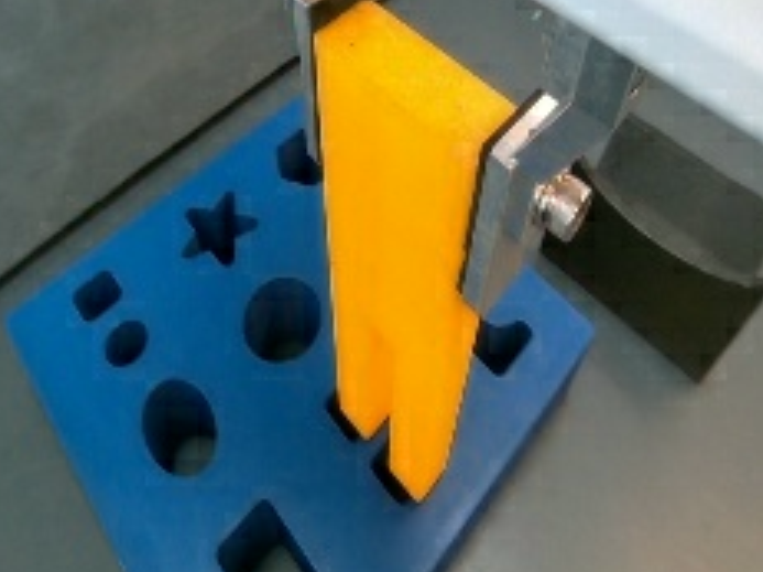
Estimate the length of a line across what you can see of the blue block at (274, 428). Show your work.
Physical span ≈ 23.5 cm
Opposite edges: (63, 276), (446, 553)
Span in the image = √((446 - 63)² + (553 - 276)²) = 473 px
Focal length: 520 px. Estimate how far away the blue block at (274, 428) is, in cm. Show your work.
Depth = focal length · physical span / span in the image = 520 · 23.5 / 473 = 25.8 cm
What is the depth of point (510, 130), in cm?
10.9
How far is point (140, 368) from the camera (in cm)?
26.3
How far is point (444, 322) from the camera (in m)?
0.15
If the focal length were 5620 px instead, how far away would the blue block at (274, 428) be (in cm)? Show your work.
Depth = focal length · physical span / span in the image = 5620 · 23.5 / 473 = 279.2 cm
